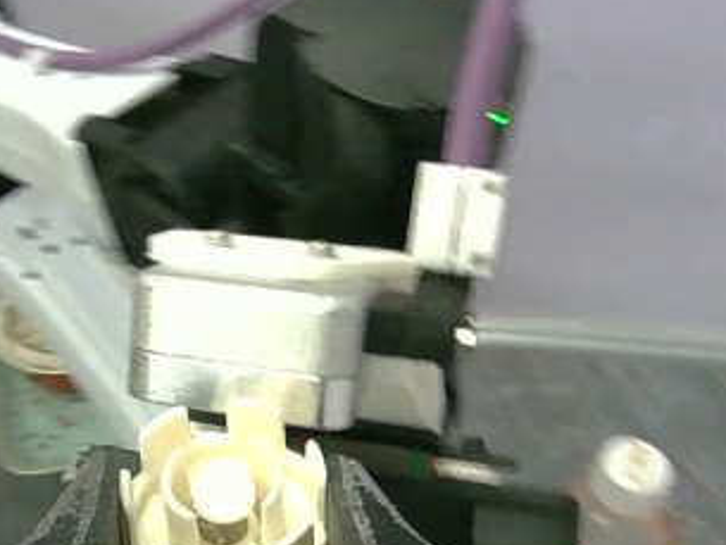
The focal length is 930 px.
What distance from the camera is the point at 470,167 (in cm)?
16.7

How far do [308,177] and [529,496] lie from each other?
103 millimetres

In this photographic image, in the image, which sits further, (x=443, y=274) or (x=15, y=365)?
(x=15, y=365)

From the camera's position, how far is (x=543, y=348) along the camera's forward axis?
2.543 feet

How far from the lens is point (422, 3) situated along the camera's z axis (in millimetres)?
244

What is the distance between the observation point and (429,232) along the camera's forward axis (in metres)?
0.166

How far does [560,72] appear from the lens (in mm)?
677

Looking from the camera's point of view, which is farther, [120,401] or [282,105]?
[120,401]

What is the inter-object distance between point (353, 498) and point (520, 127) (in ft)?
2.019

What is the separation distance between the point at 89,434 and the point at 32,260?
0.236 m

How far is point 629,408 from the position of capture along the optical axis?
73.1 cm

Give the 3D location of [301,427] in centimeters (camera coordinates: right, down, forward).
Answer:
(-1.1, 2.8, 16.8)

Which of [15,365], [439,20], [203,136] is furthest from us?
[15,365]

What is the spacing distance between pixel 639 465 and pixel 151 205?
0.832 ft

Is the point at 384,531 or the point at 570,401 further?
the point at 570,401

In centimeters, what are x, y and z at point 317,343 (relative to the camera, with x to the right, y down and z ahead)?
(-0.8, 1.2, 15.8)

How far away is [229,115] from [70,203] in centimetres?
8.4

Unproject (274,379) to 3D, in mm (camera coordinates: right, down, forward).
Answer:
(-15, 19, 160)

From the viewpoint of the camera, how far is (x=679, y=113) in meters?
0.690

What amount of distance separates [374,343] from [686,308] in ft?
2.326

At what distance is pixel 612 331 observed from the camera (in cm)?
79.6

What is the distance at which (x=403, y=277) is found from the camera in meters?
0.173

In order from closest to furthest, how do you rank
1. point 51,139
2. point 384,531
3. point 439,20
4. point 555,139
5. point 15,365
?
point 384,531 < point 439,20 < point 51,139 < point 15,365 < point 555,139
